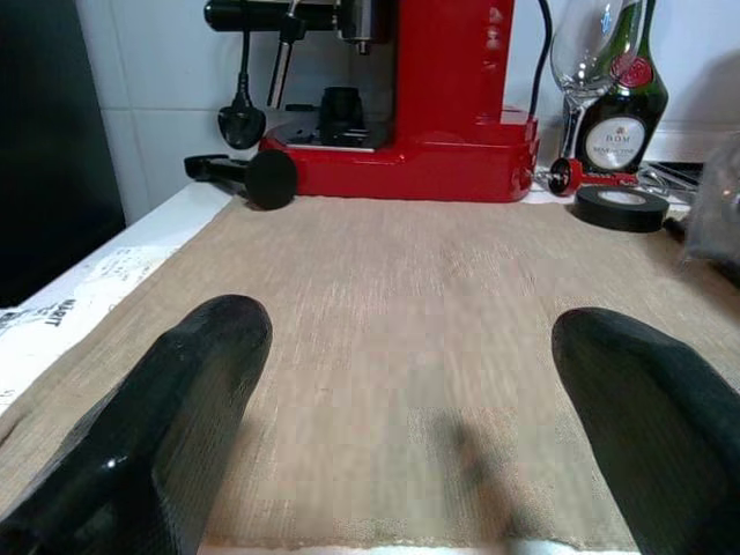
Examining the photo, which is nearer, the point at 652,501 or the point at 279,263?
the point at 652,501

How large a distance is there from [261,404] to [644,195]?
1.209ft

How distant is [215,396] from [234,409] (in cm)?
1.3

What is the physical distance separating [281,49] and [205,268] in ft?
0.722

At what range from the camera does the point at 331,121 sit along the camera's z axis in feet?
1.706

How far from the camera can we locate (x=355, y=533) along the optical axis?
13.7cm

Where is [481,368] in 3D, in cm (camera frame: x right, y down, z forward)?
(4.8, 4.0, 20.6)

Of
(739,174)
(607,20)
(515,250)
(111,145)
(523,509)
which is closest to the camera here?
(523,509)

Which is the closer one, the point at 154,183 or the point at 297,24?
the point at 297,24

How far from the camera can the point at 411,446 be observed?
0.168 meters

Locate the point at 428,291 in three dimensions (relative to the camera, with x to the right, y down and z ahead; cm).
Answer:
(3.2, 0.8, 26.6)

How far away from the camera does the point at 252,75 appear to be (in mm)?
555

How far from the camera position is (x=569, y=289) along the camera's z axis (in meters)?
0.273

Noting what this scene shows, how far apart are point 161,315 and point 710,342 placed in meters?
0.278

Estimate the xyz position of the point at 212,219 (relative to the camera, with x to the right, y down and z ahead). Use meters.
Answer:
(-0.126, -0.047, 0.368)

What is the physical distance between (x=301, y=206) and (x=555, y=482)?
1.000ft

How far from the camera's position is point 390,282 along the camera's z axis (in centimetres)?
27.6

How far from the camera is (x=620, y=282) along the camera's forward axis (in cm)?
28.3

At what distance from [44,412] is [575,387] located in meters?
0.192

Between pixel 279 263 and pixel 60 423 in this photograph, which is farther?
pixel 279 263

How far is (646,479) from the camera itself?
7.0 cm

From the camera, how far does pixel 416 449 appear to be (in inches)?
6.56

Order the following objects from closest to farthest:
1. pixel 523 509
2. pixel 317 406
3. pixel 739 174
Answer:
1. pixel 523 509
2. pixel 317 406
3. pixel 739 174
